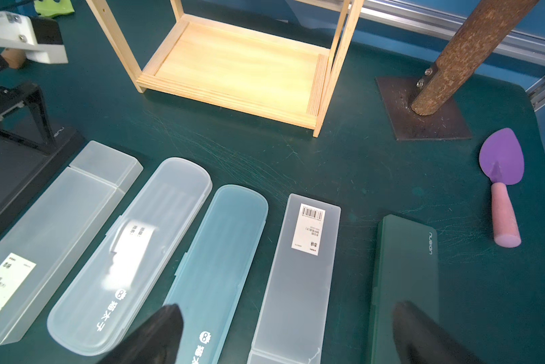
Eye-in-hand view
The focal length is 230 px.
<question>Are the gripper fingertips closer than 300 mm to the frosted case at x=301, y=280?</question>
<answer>yep</answer>
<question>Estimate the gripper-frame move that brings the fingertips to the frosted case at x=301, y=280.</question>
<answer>21 mm to the right / 118 mm down / 132 mm forward</answer>
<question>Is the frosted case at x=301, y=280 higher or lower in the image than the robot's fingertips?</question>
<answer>higher</answer>
